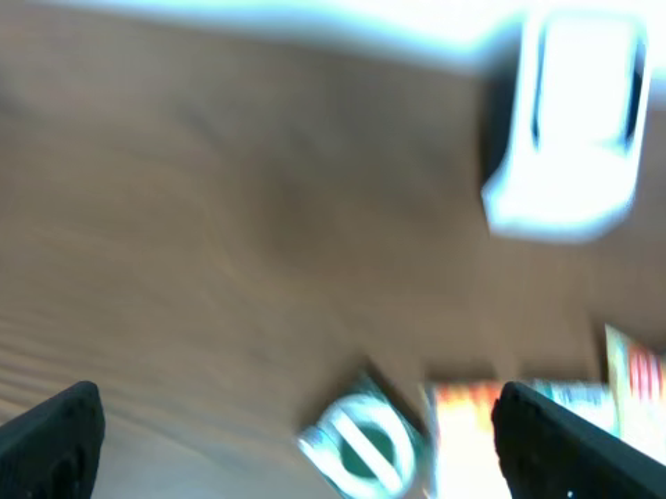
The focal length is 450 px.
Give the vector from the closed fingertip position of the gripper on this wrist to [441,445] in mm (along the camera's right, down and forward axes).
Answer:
(76, 89, 192)

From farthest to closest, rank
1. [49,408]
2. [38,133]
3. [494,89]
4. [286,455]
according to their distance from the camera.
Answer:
[494,89] > [38,133] > [286,455] > [49,408]

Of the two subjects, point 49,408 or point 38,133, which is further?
point 38,133

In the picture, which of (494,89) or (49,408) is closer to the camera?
(49,408)

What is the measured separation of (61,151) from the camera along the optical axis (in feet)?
1.08

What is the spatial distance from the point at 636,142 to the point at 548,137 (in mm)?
58

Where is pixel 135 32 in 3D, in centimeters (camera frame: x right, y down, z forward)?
(-16.5, -18.1, 36.0)

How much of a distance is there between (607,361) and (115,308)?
0.36 metres

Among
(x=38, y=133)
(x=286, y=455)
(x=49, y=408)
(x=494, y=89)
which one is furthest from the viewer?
(x=494, y=89)

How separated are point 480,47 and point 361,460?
1.130 feet

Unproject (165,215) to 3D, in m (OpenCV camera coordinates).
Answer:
(-0.125, -0.025, 0.327)

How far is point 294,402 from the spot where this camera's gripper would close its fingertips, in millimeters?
226

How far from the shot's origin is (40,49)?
1.135 feet

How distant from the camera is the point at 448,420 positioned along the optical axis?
0.29m

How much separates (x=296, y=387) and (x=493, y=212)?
19.7 cm

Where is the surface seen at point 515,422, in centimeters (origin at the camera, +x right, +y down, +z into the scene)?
(3.4, 3.2, 8.7)

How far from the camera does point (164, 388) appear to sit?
0.978 feet

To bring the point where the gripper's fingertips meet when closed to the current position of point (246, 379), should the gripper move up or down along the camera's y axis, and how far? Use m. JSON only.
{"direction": "down", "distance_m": 0.056}

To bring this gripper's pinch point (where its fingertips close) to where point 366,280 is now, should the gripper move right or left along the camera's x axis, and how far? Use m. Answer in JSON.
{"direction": "right", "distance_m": 0.033}

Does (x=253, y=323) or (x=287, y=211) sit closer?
(x=253, y=323)

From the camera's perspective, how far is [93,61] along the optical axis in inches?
13.76

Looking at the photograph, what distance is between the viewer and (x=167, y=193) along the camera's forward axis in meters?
0.33

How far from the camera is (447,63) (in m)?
0.39

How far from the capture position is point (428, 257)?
0.35m

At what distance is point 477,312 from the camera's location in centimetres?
34.2

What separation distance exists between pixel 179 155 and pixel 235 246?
0.08 metres

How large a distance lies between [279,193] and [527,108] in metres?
0.18
